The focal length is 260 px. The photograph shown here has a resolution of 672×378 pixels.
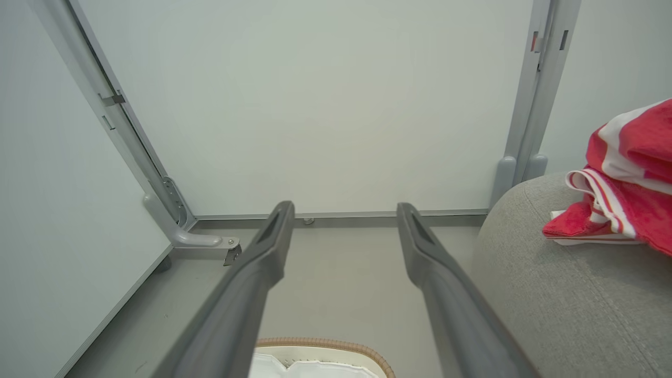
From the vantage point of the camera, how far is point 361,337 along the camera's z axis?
49.8cm

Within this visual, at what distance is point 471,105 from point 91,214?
0.819 meters

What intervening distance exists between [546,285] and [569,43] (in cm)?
45.4

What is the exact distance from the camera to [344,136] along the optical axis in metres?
0.595

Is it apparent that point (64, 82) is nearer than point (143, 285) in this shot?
Yes

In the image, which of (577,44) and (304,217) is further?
(304,217)

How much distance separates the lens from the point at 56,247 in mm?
453

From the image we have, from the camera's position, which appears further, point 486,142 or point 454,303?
point 486,142

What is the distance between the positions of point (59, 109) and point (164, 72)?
20.7 centimetres

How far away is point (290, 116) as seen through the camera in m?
0.586

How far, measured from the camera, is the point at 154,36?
521 mm

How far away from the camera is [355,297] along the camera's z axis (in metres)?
0.575

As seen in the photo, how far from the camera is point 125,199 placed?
58.2 centimetres

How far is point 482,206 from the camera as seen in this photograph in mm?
640

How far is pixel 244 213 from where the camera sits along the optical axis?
776 millimetres

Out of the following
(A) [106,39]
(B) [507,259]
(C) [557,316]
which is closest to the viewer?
(C) [557,316]

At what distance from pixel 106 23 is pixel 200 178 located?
0.397 metres

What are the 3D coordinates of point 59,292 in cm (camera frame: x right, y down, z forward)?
(-52.0, 19.8, 45.2)

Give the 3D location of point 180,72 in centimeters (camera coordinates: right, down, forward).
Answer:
(-34.6, -25.7, 55.9)

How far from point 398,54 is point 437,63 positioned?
0.077 meters

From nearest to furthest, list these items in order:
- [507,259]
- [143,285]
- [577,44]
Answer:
1. [507,259]
2. [577,44]
3. [143,285]

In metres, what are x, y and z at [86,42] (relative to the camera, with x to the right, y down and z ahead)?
(-0.543, -0.317, 0.526)

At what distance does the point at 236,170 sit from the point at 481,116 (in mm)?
603
